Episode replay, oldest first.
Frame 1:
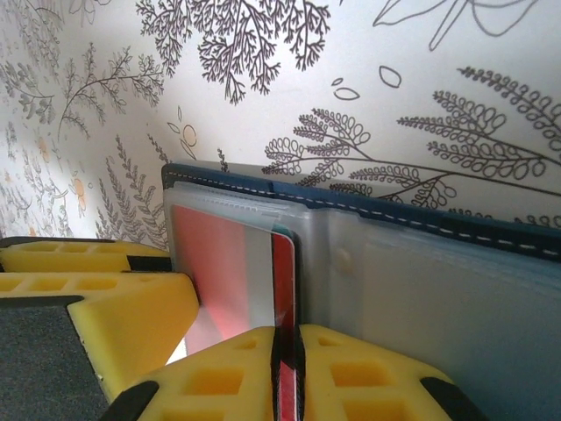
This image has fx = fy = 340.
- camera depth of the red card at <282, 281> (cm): 8.9
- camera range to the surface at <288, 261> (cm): 8.5
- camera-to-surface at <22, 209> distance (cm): 32.5
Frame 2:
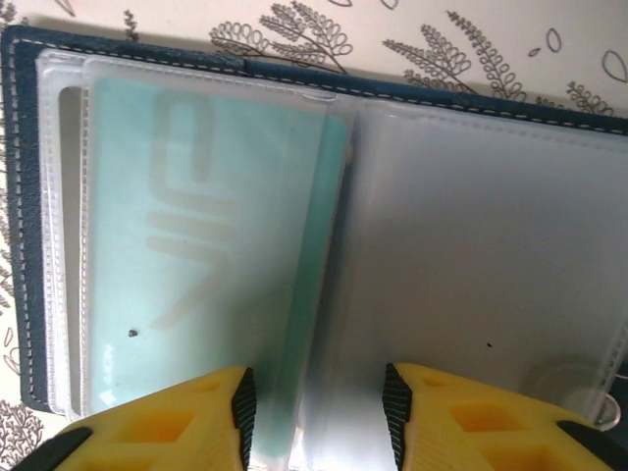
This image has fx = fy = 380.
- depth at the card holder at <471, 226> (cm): 8.3
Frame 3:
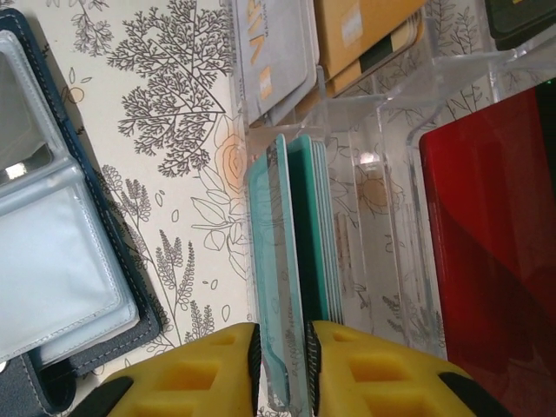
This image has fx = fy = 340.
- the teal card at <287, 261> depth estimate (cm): 9.6
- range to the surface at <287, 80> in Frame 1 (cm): 8.4
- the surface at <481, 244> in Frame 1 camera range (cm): 6.2
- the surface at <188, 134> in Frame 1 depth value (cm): 11.7
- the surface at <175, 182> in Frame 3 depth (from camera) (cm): 15.1
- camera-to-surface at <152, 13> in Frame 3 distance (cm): 15.9
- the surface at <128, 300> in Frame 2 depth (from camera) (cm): 9.2
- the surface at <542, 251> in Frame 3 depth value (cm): 7.7
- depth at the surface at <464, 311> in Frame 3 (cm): 9.5
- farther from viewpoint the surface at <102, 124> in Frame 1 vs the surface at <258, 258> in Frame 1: surface at <102, 124> in Frame 1
